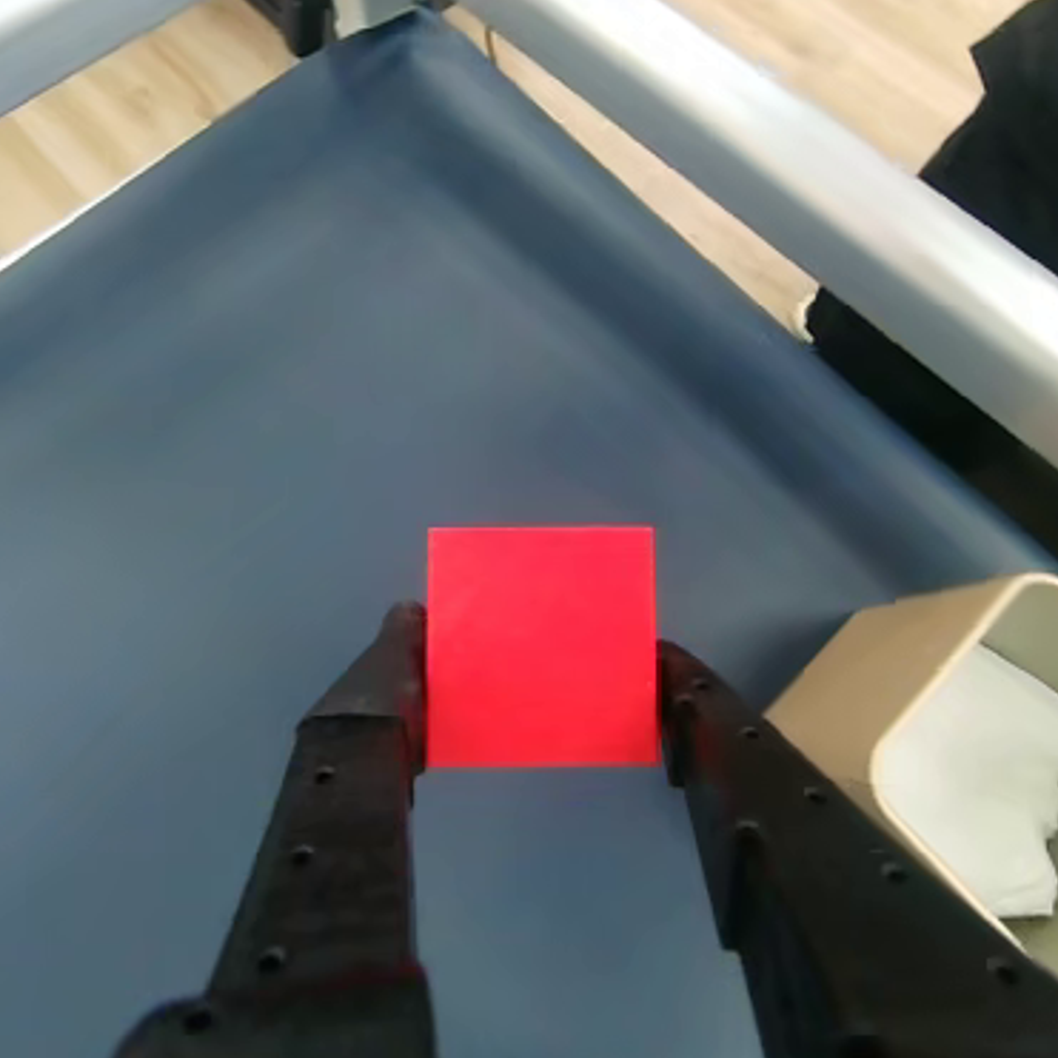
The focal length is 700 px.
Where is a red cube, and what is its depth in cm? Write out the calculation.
Position in the image: (540, 645)
Endpoints: (539, 525), (543, 765)
Size in the image = √((543 − 539)² + (765 − 525)²) = 240 px
True size ≈ 4.0 cm
Depth = focal length × true size ÷ size in the image = 700 × 4.0 ÷ 240 = 11.7 cm
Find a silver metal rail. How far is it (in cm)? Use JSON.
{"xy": [759, 129], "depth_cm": 20.9}
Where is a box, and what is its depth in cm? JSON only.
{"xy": [1030, 785], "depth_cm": 20.8}
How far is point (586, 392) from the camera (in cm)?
27.7
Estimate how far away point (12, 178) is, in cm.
121.9
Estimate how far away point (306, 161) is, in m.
0.31
